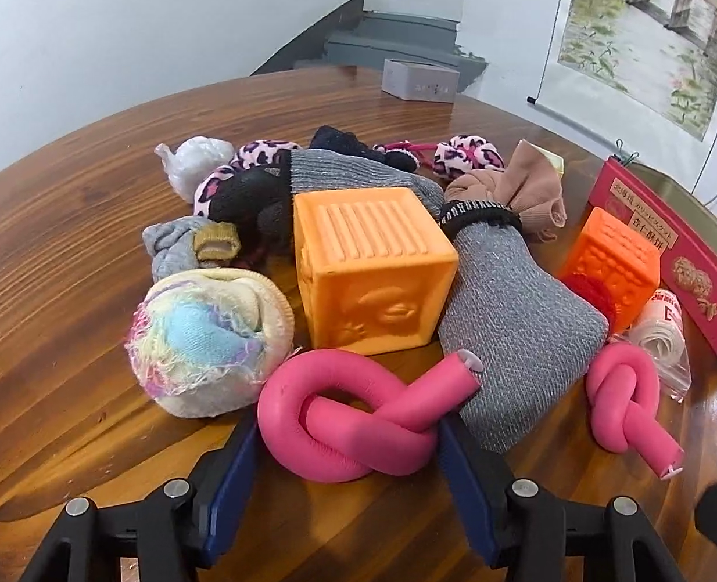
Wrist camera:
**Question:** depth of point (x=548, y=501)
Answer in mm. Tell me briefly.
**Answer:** The camera is 64 mm from point (x=548, y=501).

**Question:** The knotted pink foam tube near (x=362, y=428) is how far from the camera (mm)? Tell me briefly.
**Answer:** I'd estimate 104 mm.

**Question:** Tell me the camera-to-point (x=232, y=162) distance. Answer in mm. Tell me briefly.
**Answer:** 216 mm from the camera.

